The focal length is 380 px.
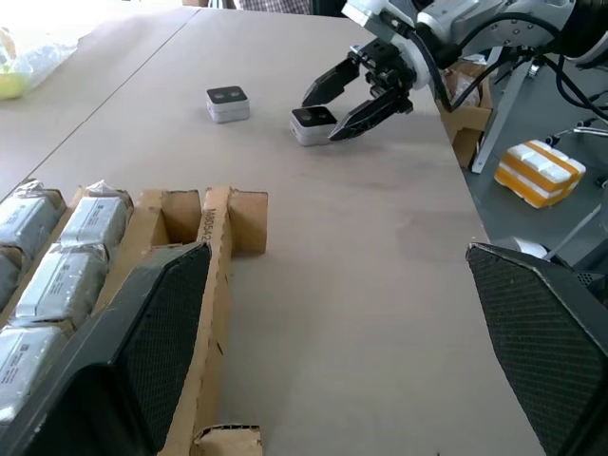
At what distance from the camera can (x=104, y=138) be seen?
367mm

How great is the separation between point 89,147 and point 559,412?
0.40 meters

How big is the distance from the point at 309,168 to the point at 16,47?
0.34 m

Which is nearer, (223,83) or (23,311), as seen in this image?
(23,311)

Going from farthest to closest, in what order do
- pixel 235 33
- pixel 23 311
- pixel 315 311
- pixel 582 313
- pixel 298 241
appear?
pixel 235 33
pixel 298 241
pixel 315 311
pixel 23 311
pixel 582 313

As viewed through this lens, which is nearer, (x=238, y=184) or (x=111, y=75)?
(x=238, y=184)

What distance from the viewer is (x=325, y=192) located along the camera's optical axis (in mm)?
322

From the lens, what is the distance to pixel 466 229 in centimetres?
29.4

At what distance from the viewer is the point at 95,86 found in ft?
1.46

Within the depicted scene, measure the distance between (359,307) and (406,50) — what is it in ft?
0.77

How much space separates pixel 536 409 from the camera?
73 mm

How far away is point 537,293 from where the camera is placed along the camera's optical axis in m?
0.07

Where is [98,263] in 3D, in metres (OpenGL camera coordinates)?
(-0.110, -0.018, -0.196)

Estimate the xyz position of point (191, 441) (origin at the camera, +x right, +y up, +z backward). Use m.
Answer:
(-0.044, -0.082, -0.143)

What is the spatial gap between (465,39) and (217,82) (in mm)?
288

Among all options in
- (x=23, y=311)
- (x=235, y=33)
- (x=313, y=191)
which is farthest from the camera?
(x=235, y=33)

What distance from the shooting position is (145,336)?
0.06 metres

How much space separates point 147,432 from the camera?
0.215 ft

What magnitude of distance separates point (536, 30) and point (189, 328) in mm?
392

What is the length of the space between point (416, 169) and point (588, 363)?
0.31m

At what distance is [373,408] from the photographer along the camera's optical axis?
185mm

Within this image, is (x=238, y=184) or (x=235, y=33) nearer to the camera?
(x=238, y=184)

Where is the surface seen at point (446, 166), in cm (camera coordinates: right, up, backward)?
(13.5, 6.1, -35.8)
